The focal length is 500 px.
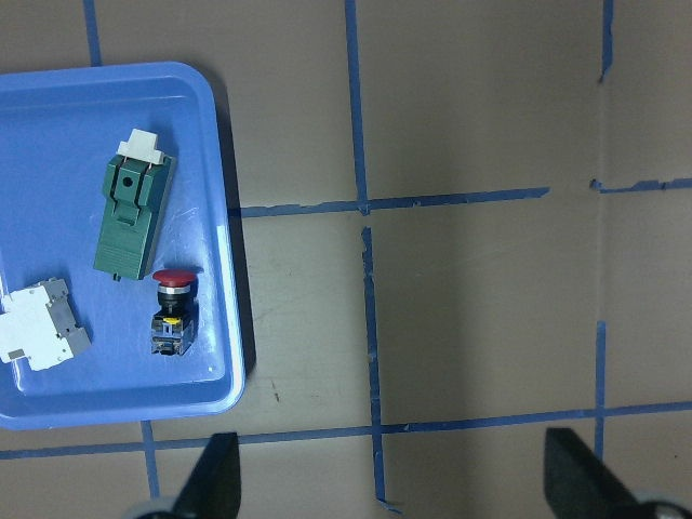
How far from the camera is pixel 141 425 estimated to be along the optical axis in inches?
20.49

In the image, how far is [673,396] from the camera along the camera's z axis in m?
0.540

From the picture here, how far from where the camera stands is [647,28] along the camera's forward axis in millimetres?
480

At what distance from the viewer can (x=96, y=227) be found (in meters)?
0.485

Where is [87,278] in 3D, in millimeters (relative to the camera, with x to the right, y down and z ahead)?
(-260, 20, 493)

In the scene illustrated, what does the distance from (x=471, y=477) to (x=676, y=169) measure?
0.385 m

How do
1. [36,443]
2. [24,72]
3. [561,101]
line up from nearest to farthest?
1. [24,72]
2. [561,101]
3. [36,443]

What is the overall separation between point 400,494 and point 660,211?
0.403 meters

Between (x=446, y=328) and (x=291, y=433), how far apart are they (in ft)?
0.645

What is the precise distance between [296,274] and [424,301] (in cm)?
13.3

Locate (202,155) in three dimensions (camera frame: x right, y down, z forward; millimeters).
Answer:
(-142, -99, 478)

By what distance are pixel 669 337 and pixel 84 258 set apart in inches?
23.90

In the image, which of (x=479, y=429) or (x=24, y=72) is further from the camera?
(x=479, y=429)

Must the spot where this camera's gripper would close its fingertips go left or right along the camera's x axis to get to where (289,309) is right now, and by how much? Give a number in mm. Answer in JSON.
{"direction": "left", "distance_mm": 74}

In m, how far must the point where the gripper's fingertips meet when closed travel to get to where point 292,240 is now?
0.352

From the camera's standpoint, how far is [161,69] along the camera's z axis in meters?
0.439

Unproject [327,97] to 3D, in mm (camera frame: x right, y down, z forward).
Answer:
(-23, -153, 477)

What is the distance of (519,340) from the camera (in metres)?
0.523

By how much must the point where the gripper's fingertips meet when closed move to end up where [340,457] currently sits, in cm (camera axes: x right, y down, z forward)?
(-2.3, 15.5, 37.4)

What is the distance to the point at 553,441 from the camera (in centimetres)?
13.9

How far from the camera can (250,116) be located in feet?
1.564

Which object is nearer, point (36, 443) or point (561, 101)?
point (561, 101)

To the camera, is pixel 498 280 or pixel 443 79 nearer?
pixel 443 79

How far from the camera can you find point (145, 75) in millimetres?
440

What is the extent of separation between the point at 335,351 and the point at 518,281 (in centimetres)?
20.1

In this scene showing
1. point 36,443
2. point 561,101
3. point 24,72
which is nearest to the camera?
point 24,72

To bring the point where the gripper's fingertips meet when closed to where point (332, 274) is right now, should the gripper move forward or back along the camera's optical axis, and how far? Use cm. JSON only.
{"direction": "forward", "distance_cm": 34.3}
